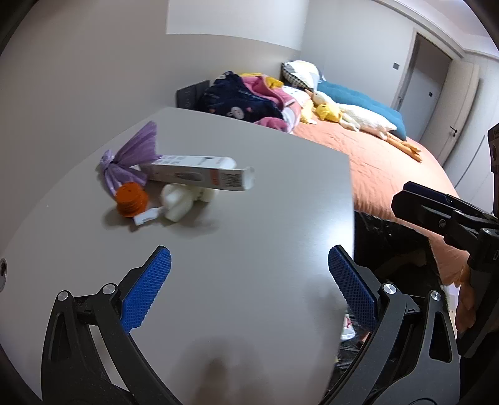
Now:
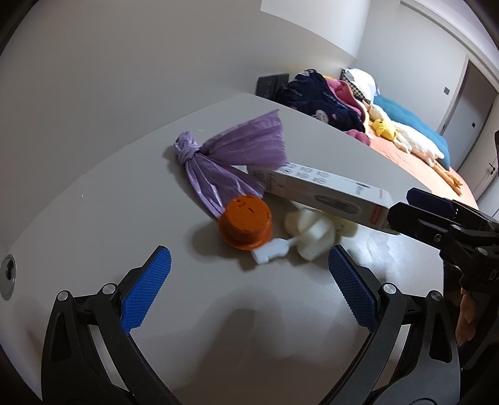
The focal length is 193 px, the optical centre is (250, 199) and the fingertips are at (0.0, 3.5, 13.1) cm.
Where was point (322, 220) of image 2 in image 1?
[178, 190]
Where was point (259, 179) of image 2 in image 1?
[145, 172]
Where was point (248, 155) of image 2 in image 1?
[136, 157]
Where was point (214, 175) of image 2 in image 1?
[119, 175]
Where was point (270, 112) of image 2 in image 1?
[148, 123]
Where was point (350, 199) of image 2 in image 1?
[194, 170]
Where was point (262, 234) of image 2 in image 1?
[139, 205]
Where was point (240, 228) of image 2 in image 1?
[121, 202]
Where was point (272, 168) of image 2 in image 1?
[150, 162]
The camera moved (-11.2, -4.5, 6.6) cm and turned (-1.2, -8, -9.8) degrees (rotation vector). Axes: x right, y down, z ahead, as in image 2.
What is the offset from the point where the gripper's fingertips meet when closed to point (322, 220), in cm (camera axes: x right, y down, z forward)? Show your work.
Same point in image 1: (178, 190)
Lens distortion: too large to triangulate
Estimated depth ≈ 15.7 cm
Right of the camera ≈ 6.2 cm
Down from the camera ≈ 1.9 cm
Offset = (right, down, depth) − fingertips = (6.2, 1.9, 15.7) − (0.0, 3.5, 13.1) = (6.2, -1.6, 2.6) cm
Would the fingertips close on that exact spot? no
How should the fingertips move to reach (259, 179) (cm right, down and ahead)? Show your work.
Same point in image 1: (145, 172)
Lens distortion: too large to triangulate
Estimated depth ≈ 19.4 cm
Right of the camera = (x − centre x) × depth / focal length = (259 − 250) × 19.4 / 193 = 0.9 cm
Down from the camera = (y − centre y) × depth / focal length = (179 − 199) × 19.4 / 193 = -2.0 cm
Offset = (right, down, depth) − fingertips = (0.9, -2.0, 19.4) − (0.0, 3.5, 13.1) = (0.9, -5.5, 6.3) cm
Would the fingertips close on that exact spot? no
